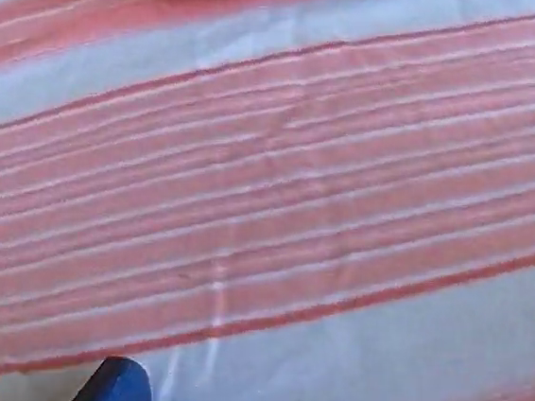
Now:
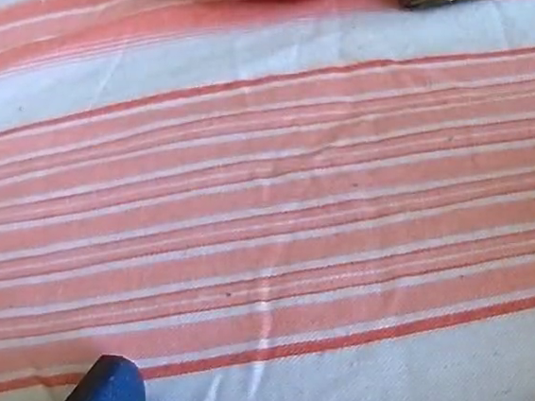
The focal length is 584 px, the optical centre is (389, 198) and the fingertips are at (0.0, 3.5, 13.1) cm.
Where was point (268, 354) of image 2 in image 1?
[222, 331]
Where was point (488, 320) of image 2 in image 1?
[438, 291]
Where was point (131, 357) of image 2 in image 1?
[97, 340]
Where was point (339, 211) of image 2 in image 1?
[292, 190]
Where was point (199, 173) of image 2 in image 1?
[161, 161]
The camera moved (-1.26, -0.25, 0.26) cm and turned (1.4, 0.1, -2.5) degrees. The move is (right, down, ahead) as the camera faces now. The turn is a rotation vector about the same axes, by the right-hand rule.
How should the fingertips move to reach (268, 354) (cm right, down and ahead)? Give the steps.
In image 1: (222, 331)
Lens distortion: small
With the camera's turn undone = (222, 331) rotated by (-1.4, -0.1, 2.5) degrees = (214, 339)
Disparity in x = 214 - 268 = -54 px
Pixels from centre = 214 - 389 = -175 px
Depth = (focal length × move right - pixels from centre × move ahead) / disparity = (584 × (-1.26) - (-175) × 0.26) / (-54) = (-735.84 - (-45.5)) / (-54) = -690.34 / (-54) = 12.8 cm
Right of the camera ≈ -2.8 cm
Down from the camera ≈ 3.6 cm
Offset = (right, down, depth) - fingertips = (-2.8, 3.6, 12.8) - (0.0, 3.5, 13.1) = (-2.8, 0.1, -0.3) cm
Would closing now pinch that exact spot? maybe
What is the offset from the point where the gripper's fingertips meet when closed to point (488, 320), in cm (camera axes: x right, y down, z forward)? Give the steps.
In image 1: (438, 291)
Lens distortion: small
With the camera's turn undone = (438, 291) rotated by (-1.4, -0.1, 2.5) degrees = (433, 308)
Disparity in x = 433 - 488 = -55 px
Pixels from centre = 433 - 389 = 44 px
Depth = (focal length × move right - pixels from centre × move ahead) / disparity = (584 × (-1.26) - 44 × 0.26) / (-55) = (-735.84 - 11.44) / (-55) = -747.28 / (-55) = 13.6 cm
Right of the camera = (x - centre x) × depth / focal length = (488 - 389) × 13.6 / 584 = 2.3 cm
Down from the camera = (y - centre y) × depth / focal length = (320 - 198) × 13.6 / 584 = 2.8 cm
Offset = (right, down, depth) - fingertips = (2.3, 2.8, 13.6) - (0.0, 3.5, 13.1) = (2.3, -0.7, 0.5) cm
Would closing now pinch that exact spot? maybe
